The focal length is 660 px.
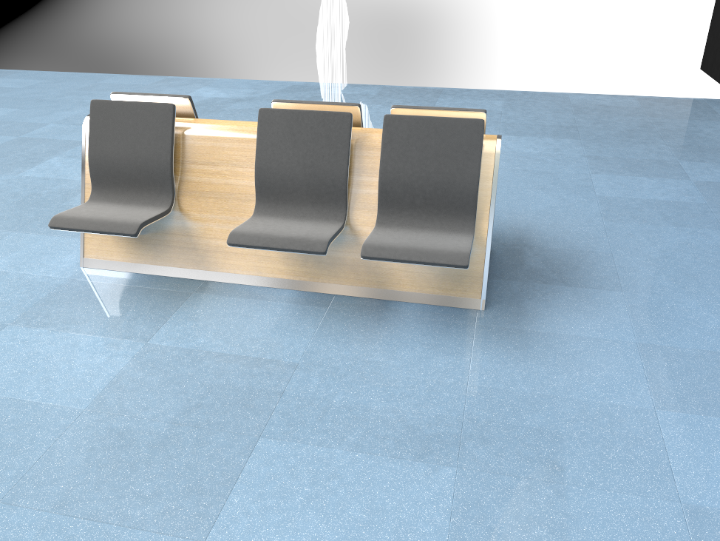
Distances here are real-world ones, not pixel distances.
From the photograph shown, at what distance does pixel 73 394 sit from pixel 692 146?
5.41 m

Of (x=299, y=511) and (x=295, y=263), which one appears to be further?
(x=295, y=263)

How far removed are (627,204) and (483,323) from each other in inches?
79.1

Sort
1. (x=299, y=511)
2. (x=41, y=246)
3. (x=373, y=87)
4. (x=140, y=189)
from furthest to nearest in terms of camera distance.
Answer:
(x=373, y=87)
(x=41, y=246)
(x=140, y=189)
(x=299, y=511)

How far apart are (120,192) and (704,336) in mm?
3064

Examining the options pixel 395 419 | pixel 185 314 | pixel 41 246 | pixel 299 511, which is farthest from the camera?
pixel 41 246

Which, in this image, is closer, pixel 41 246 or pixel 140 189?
pixel 140 189

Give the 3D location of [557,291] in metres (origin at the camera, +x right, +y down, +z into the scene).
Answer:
(1.05, 0.11, 3.47)

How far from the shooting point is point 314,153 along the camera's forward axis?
10.9 ft

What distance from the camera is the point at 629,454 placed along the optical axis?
7.80ft

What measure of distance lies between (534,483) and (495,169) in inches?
61.0

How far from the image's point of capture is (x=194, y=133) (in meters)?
3.51

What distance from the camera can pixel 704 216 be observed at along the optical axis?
4.38 m

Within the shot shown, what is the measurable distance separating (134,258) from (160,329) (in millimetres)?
701

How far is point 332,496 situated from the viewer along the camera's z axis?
2205 millimetres

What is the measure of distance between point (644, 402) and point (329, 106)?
6.83ft

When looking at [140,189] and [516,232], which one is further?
[516,232]

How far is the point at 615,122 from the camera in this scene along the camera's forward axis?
21.6 feet

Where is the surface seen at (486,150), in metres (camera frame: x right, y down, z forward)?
(0.62, -0.59, 3.21)

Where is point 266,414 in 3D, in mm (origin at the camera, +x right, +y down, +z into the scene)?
(-369, 566, 2585)

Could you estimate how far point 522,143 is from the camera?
19.4ft

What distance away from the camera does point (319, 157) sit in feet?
10.9

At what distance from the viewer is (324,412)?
259cm
